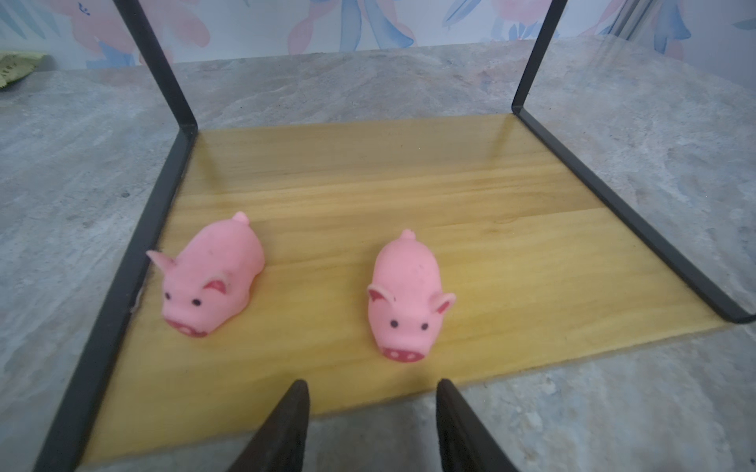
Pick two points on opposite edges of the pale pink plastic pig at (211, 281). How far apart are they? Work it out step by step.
Actual span ≈ 3.5 cm
Opposite edges: (193, 238), (228, 318)
Span in pixels = sqrt((228 - 193)^2 + (318 - 238)^2) = 87 px
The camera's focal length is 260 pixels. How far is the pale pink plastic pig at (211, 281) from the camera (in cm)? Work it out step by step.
Distance = focal length * actual span / span in pixels = 260 * 3.5 / 87 = 10.5 cm
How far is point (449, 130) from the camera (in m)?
0.224
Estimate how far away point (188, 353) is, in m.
0.109
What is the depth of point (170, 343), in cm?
11.1
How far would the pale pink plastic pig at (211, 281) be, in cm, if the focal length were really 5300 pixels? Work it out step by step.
Distance = focal length * actual span / span in pixels = 5300 * 3.5 / 87 = 213.2 cm
